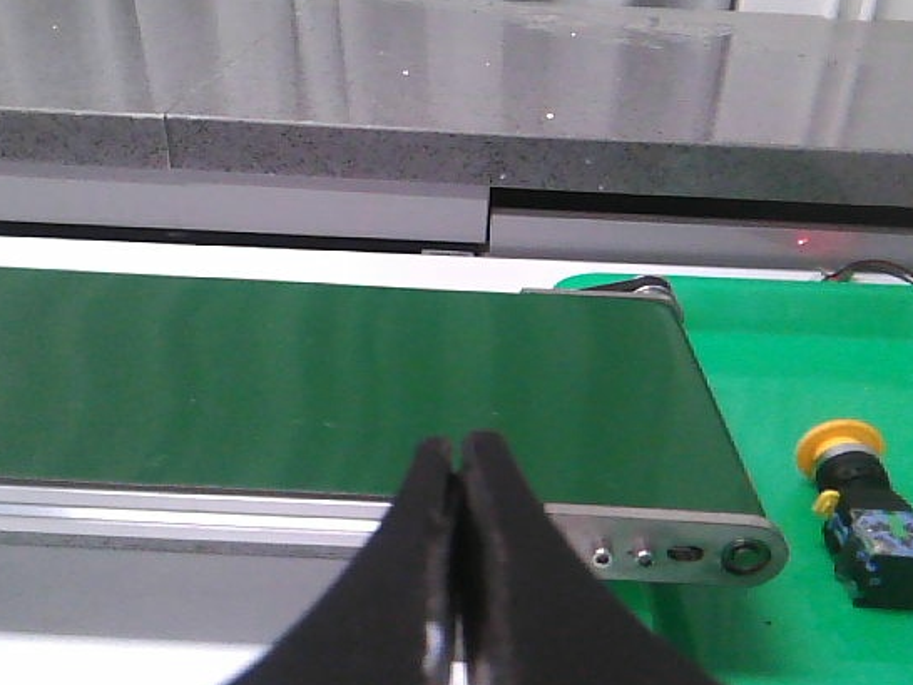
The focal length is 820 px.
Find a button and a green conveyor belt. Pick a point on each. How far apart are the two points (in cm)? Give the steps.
Button: at (868, 513), depth ≈ 33.3 cm
Green conveyor belt: at (313, 378), depth ≈ 33.3 cm
Offset in the image plane ≈ 22.9 cm
Depth offset = 33.3 - 33.3 = 0.0 cm
Straight-line distance = √(offset in the image plane² + depth offset²) = √(22.9² + 0.0²) = 22.9 cm
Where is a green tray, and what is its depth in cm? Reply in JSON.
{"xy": [865, 361], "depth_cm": 49.8}
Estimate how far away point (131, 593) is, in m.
0.311
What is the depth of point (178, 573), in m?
0.305
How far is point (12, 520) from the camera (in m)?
0.276
